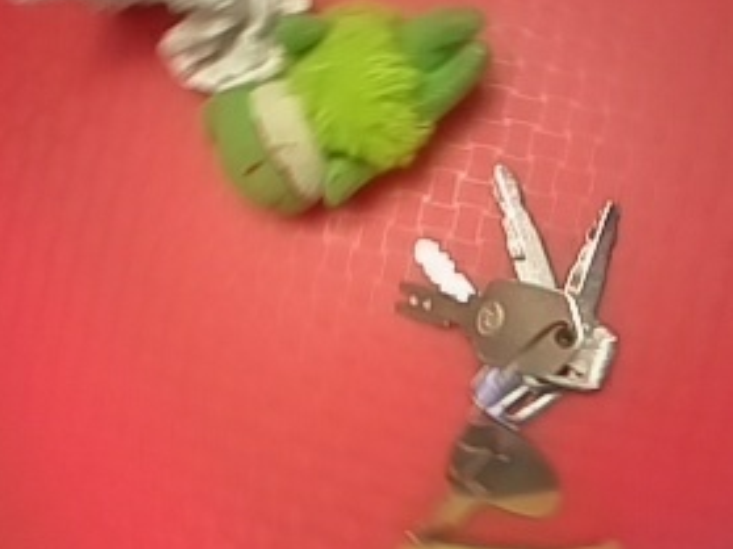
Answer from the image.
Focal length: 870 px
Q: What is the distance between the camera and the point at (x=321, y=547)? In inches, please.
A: 9.3 in.
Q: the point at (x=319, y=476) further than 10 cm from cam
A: Yes.
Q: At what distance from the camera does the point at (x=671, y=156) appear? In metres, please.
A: 0.228 m.
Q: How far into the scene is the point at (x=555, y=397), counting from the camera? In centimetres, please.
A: 22.7 cm.
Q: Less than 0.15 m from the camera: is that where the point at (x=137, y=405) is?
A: No.
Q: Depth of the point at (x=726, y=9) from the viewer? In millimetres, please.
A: 228 mm.
